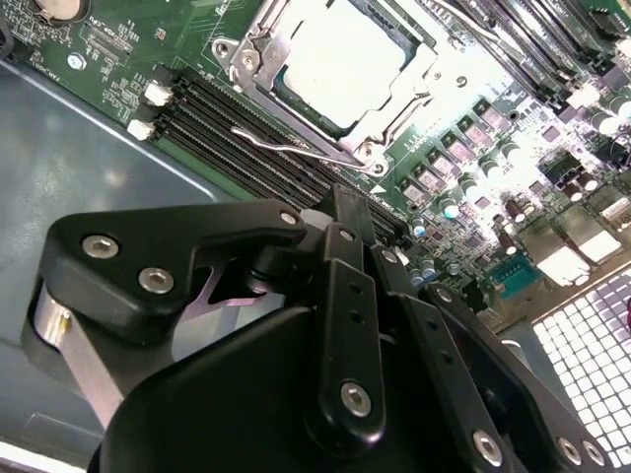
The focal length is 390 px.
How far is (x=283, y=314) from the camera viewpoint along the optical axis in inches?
3.44

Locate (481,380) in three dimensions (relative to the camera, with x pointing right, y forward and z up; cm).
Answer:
(4.3, 10.0, -3.8)

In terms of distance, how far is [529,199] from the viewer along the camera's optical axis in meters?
0.212

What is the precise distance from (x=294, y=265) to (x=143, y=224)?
1.73 inches

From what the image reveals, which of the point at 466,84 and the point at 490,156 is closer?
the point at 466,84

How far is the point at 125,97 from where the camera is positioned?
19.1cm

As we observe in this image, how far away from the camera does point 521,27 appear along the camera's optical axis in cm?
16.3

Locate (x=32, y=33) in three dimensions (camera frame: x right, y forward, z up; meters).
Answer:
(-0.129, 0.177, 0.091)

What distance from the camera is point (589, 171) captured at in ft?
0.657

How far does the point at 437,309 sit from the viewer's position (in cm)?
10.3

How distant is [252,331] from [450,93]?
153mm

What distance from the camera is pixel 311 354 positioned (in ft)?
0.250

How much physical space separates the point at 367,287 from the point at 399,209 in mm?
131

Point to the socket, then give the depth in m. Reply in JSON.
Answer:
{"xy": [340, 68], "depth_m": 0.171}

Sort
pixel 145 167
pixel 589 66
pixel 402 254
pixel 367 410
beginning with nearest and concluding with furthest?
1. pixel 367 410
2. pixel 589 66
3. pixel 145 167
4. pixel 402 254

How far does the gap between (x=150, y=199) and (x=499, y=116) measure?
0.562 feet

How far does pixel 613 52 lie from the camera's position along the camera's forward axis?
156 mm

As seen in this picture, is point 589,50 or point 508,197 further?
point 508,197
